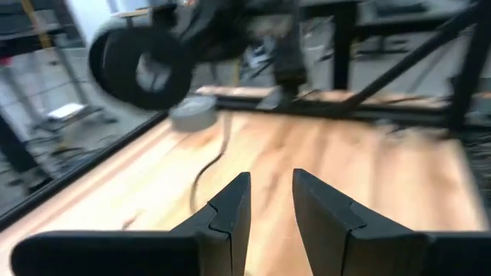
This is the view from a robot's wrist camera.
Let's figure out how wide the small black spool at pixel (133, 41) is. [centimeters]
6.1

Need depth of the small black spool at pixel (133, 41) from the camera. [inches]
6.4

